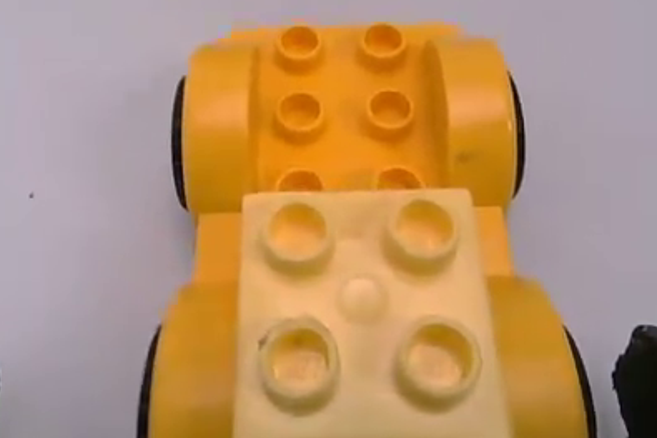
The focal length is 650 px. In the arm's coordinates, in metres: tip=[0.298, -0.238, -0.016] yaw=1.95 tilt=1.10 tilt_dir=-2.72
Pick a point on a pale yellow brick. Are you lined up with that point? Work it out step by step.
Pale yellow brick: pixel (370, 433)
Going straight down, the gripper lands at: (302, 360)
Error right in the picture ≈ 0.008 m
Error up in the picture ≈ -0.014 m
Picture right, in the arm's axes = (cos(yaw), sin(yaw)) = (cos(1.95), sin(1.95)) = (-0.370, 0.929)
Picture up, in the arm's axes = (-sin(yaw), cos(yaw)) = (-0.929, -0.370)
Move = error right × picture right + error up × picture up = 0.008 × (-0.370, 0.929) + (-0.014) × (-0.929, -0.370) = (0.010, 0.013) m
New position = tip + move = (0.298, -0.238) + (0.010, 0.013) = (0.308, -0.225) m
Length of the move = √(0.010² + 0.013²) = 0.016 m
Lined up (within 0.02 m)? 0.016 < 0.02, so yes
